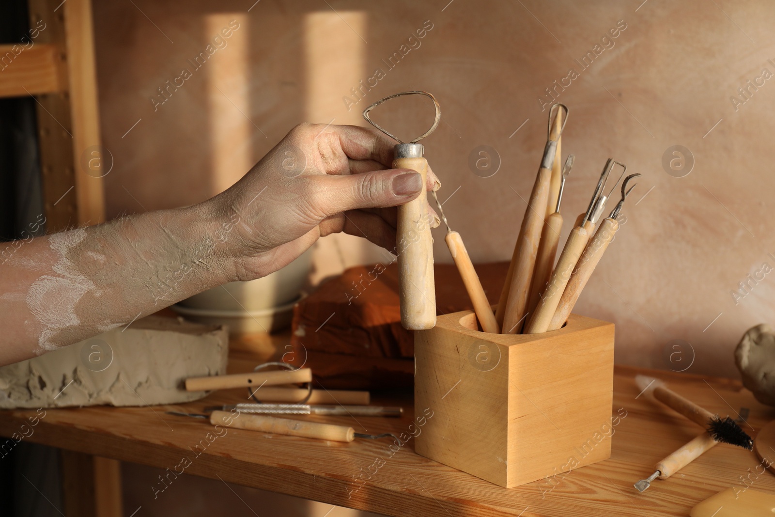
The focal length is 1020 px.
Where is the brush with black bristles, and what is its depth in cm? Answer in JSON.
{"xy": [699, 442], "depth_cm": 87.8}
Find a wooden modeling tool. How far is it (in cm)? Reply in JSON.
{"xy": [412, 230], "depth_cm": 81.9}
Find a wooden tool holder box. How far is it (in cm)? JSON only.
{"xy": [515, 398], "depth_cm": 81.1}
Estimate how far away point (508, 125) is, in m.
1.170
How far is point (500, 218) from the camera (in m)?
1.196
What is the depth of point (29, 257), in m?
0.891
